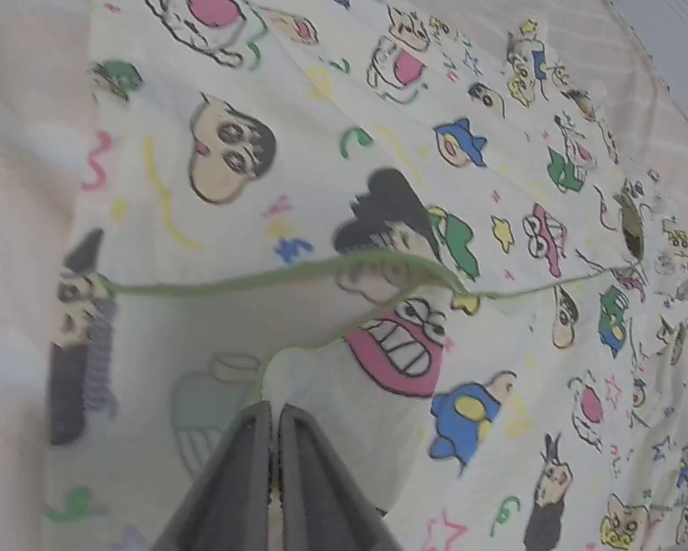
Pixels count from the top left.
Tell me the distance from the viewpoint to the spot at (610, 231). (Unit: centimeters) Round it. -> 31 cm
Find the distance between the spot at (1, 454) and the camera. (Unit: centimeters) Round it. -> 7 cm
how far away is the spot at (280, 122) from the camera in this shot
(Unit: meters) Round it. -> 0.15 m
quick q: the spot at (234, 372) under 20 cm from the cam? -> Yes
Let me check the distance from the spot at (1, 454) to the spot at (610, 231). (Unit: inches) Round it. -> 16 in
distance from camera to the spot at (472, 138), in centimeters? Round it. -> 24 cm
